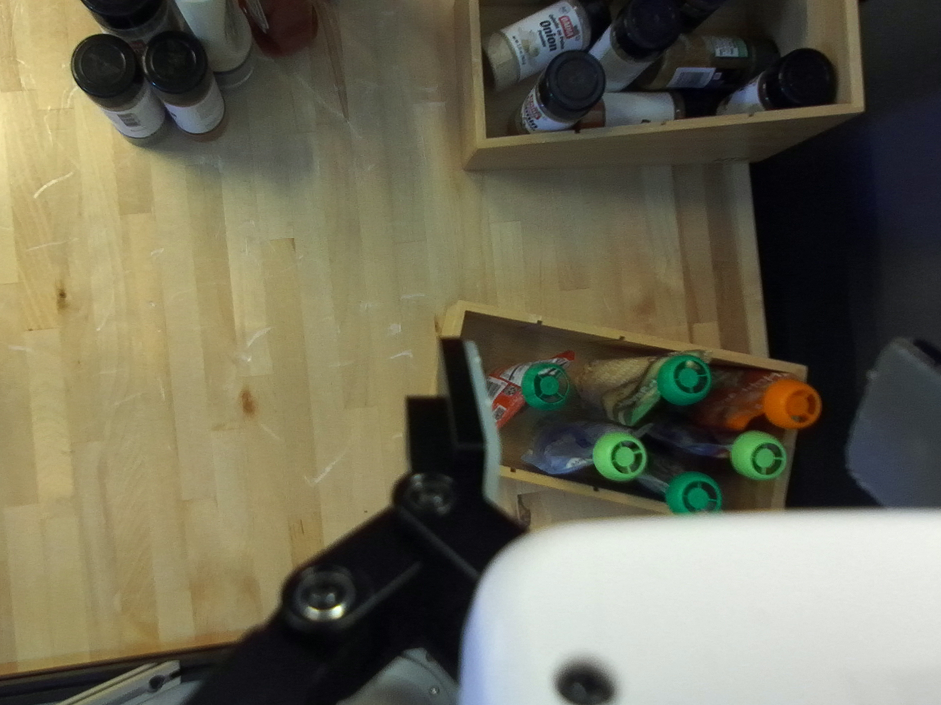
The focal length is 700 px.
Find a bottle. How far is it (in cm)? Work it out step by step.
Position in the image: (104, 69)
Opposite edges: (95, 103), (143, 77)
Size in pixels = √((143 − 95)² + (103 − 77)²) = 55 px
Real size ≈ 3.8 cm
Depth = focal length × real size / size in pixels = 700 × 3.8 / 55 = 48.4 cm
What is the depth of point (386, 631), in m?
0.109
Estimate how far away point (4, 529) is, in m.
0.571
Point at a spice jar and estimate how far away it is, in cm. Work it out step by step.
Position in the image: (175, 63)
Opposite edges: (158, 96), (213, 77)
Size in pixels = √((213 − 158)² + (96 − 77)²) = 58 px
Real size ≈ 4.0 cm
Depth = focal length × real size / size in pixels = 700 × 4.0 / 58 = 48.3 cm
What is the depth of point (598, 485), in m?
0.604
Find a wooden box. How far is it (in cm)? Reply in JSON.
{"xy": [595, 146], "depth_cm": 55.8}
